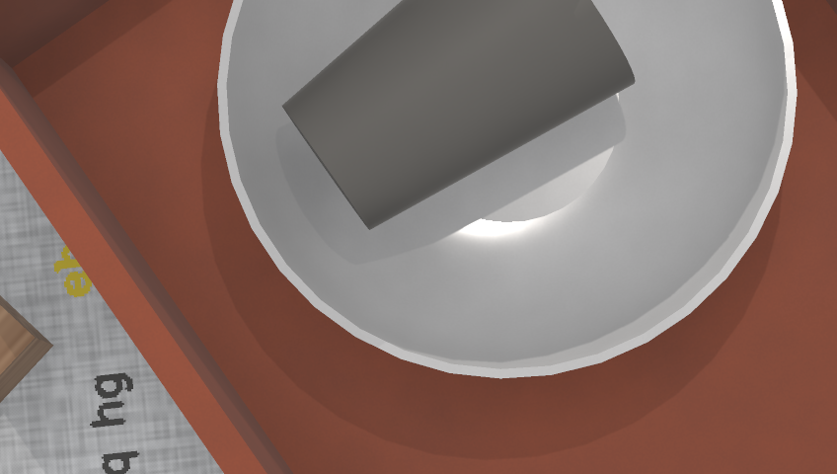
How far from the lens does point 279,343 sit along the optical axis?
996 millimetres

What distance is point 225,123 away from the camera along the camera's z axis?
0.951 m

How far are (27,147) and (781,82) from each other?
0.244 m

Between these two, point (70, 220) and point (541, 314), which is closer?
point (70, 220)

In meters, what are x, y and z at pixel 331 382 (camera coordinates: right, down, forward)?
(-0.029, 0.049, 0.994)

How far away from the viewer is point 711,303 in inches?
39.01

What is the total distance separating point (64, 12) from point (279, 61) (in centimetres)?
7.5

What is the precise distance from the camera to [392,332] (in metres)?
0.955

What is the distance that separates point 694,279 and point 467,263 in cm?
8.1

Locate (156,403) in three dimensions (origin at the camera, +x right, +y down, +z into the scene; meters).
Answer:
(-0.089, 0.056, 0.999)

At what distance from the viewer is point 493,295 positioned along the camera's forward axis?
3.220ft

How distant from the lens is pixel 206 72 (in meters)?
1.007

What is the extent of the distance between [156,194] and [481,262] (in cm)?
11.3

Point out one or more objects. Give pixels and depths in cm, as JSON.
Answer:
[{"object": "cup", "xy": [451, 93], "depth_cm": 93.3}]

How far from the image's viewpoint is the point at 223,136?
37.44 inches

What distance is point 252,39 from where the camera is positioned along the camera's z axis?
96.8 centimetres

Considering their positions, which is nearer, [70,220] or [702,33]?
[70,220]
